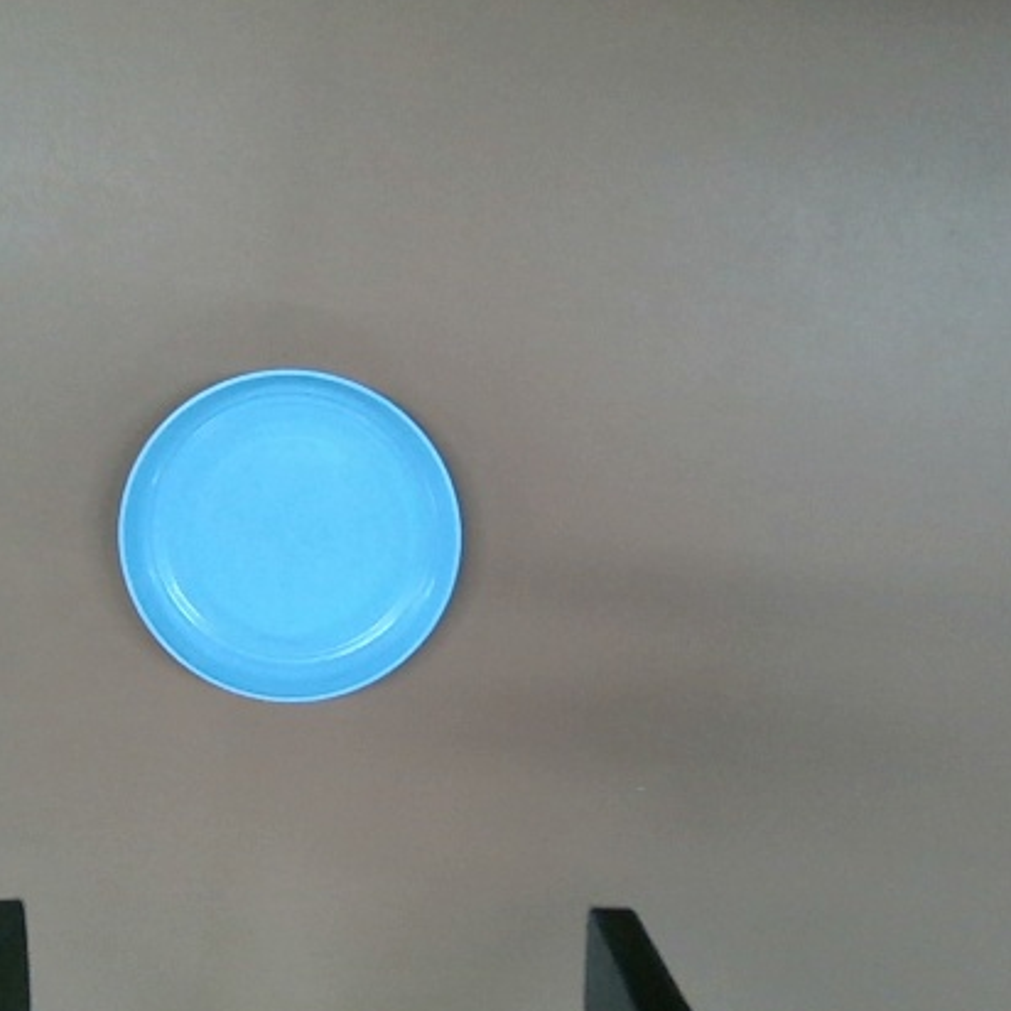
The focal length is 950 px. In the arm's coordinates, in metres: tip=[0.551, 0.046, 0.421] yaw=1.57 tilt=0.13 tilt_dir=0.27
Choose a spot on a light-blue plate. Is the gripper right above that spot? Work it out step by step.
Light-blue plate: at (288, 533)
Where the gripper would land: (329, 515)
Error right in the picture ≈ -0.025 m
Error up in the picture ≈ -0.010 m
Picture right, in the arm's axes = (cos(yaw), sin(yaw)) = (cos(1.57), sin(1.57)) = (0.001, 1.000)
Picture up, in the arm's axes = (-sin(yaw), cos(yaw)) = (-1.000, 0.001)
Move = error right · picture right + error up · picture up = -0.025 · (0.001, 1.000) + (-0.010) · (-1.000, 0.001) = (0.010, -0.025) m
New position = tip + move = (0.551, 0.046) + (0.010, -0.025) = (0.561, 0.021) m
Length of the move = √(0.010² + (-0.025)²) = 0.027 m
Lined up (within 0.02 m)? 0.027 ≥ 0.02, so no
